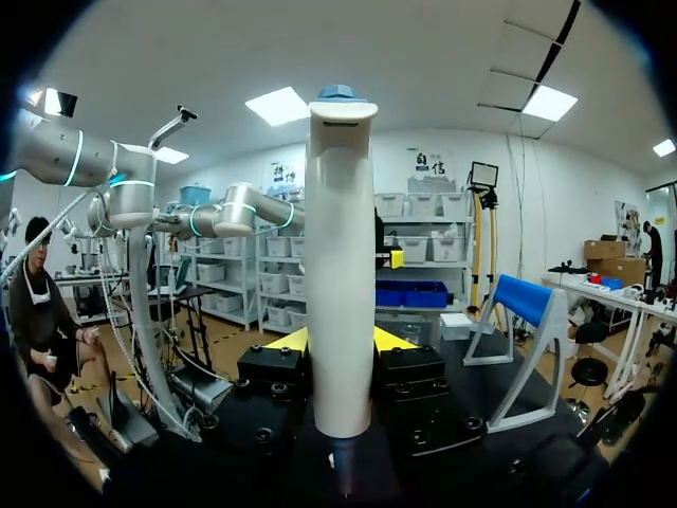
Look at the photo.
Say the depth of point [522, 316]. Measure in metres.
0.313 metres
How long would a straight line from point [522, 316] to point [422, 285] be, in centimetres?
216.2 centimetres
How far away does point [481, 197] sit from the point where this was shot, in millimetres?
1947 millimetres
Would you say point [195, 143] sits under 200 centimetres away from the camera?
No
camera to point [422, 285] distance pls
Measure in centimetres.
238.5 centimetres
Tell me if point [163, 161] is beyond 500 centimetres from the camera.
No
